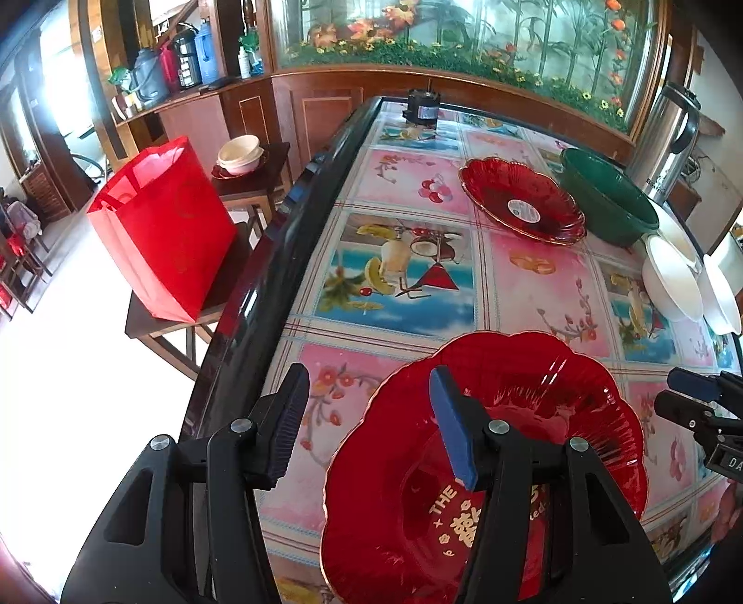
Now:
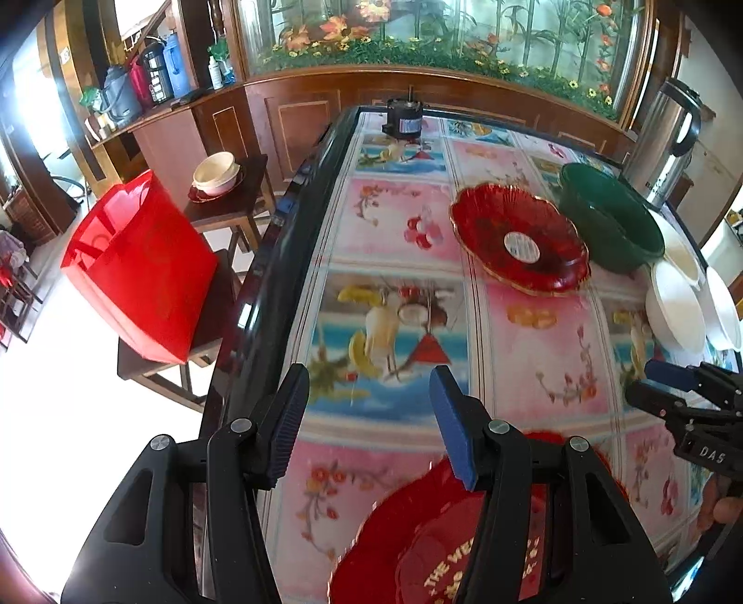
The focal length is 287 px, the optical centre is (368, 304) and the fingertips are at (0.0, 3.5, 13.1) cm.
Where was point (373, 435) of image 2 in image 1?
[383, 342]
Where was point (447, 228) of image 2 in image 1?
[457, 190]
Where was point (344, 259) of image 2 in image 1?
[364, 204]
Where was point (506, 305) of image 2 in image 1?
[508, 251]
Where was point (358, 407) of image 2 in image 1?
[370, 317]
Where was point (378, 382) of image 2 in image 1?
[390, 297]
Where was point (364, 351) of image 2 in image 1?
[379, 272]
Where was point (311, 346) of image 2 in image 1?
[330, 266]
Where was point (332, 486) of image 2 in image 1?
[338, 389]
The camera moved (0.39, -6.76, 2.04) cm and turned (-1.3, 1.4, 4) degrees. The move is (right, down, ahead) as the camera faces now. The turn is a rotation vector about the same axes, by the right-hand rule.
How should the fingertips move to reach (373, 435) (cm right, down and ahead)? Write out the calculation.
Match in image 1: (383, 342)
Lens distortion: too large to triangulate
Depth by eye ~ 18.2 cm
Right of the camera ~ 0.4 cm
Down from the camera ~ 8.9 cm
Offset = (right, down, depth) - fingertips = (0.4, 8.9, 18.2) - (0.0, 3.5, 13.1) = (0.4, 5.4, 5.1) cm
Between the fingers? no
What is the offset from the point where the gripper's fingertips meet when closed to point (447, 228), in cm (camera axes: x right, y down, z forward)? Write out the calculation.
Match in image 1: (457, 190)
Lens distortion: too large to triangulate
Depth by eye ~ 28.6 cm
Right of the camera ~ 8.3 cm
Down from the camera ~ -7.9 cm
Offset = (right, down, depth) - fingertips = (8.3, -7.9, 28.6) - (0.0, 3.5, 13.1) = (8.3, -11.4, 15.5) cm
Between the fingers? no
